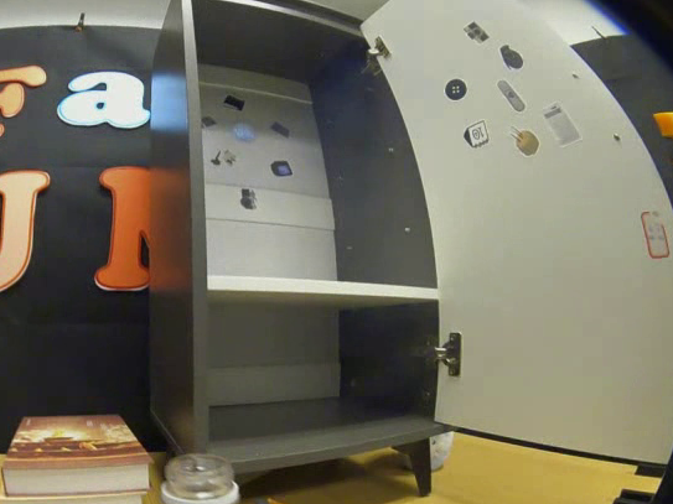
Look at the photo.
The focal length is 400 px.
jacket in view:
False
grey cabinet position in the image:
[289, 240]
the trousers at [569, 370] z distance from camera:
Not in frame
